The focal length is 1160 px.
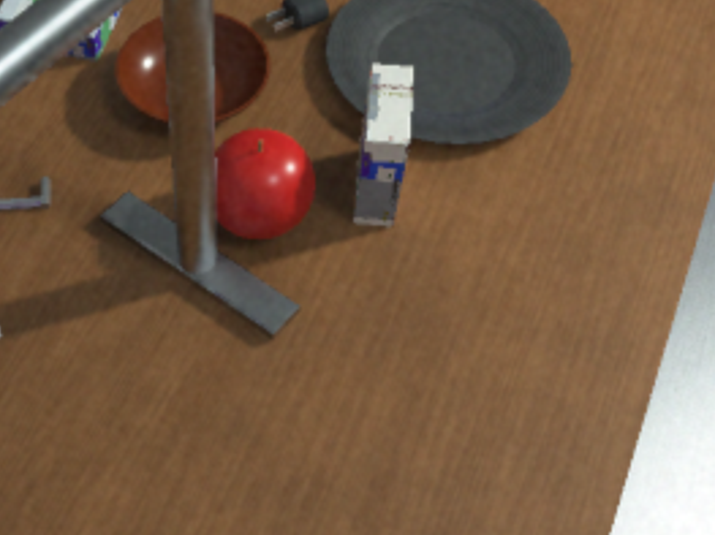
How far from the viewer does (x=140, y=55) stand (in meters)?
0.911

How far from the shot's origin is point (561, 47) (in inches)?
37.51

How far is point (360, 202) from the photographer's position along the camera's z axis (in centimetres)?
83.4

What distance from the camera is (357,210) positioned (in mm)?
842

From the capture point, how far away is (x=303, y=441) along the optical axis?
0.751 meters

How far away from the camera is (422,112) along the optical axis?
91.1 centimetres

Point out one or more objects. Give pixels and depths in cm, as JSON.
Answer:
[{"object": "plate", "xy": [455, 50], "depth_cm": 95.7}, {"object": "box", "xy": [384, 145], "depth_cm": 78.3}]

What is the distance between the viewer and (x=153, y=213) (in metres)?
0.830

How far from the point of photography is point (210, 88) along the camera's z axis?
0.662 m
